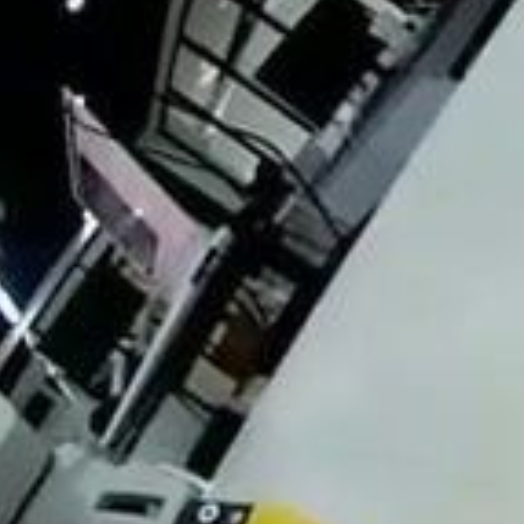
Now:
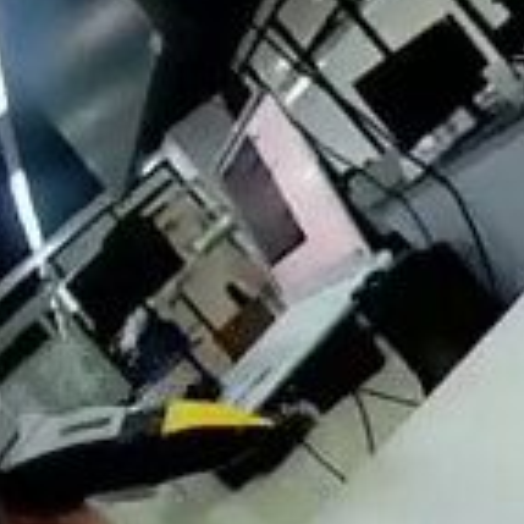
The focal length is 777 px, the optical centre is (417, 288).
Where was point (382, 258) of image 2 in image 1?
[223, 229]
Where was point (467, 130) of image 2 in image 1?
[374, 89]
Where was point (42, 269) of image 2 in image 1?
[26, 338]
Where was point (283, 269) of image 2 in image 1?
[161, 270]
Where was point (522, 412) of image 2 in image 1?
[336, 348]
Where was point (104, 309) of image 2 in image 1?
[79, 360]
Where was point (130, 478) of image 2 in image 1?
moved
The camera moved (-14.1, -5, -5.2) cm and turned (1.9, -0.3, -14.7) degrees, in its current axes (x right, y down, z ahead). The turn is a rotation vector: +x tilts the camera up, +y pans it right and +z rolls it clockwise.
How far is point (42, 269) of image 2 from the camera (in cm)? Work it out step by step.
Same point in image 1: (26, 338)
Lens distortion: too large to triangulate
Estimated depth ≈ 539.7 cm
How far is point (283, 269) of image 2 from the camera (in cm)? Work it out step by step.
Same point in image 1: (161, 270)
Lens distortion: too large to triangulate
Estimated depth ≈ 105.4 cm
